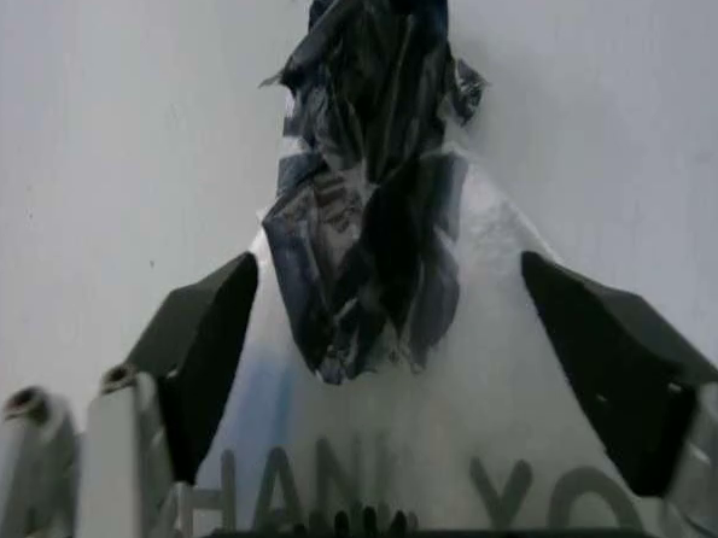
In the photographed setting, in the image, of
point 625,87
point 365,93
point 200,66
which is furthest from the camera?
point 200,66

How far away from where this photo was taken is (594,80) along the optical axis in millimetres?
157

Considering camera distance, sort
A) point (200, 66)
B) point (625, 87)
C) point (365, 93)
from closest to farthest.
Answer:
point (365, 93) < point (625, 87) < point (200, 66)

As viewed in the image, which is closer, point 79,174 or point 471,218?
point 471,218

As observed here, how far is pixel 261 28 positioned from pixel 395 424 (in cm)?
15.1

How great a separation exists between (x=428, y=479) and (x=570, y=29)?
14.4 cm

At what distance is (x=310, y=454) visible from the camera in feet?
0.508

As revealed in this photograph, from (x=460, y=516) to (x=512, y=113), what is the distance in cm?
12.0

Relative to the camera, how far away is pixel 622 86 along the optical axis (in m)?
0.154

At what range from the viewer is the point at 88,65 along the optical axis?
0.717 ft

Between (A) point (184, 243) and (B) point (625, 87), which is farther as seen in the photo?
(A) point (184, 243)

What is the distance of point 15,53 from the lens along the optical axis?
234 mm

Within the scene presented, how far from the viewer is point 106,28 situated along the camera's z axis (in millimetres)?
215

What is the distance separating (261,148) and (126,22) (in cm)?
10.3

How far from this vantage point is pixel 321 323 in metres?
0.124

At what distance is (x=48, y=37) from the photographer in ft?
0.745

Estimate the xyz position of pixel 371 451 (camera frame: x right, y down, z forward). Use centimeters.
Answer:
(0.4, 5.3, 15.1)

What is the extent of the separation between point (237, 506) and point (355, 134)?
0.120 meters

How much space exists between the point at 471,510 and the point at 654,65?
14.3 centimetres

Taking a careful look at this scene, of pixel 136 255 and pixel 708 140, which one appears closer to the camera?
pixel 708 140

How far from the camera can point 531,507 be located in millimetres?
137

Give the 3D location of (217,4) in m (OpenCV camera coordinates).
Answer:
(-0.072, -0.101, 0.196)

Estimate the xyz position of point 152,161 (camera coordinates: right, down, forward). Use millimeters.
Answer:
(-110, -43, 206)
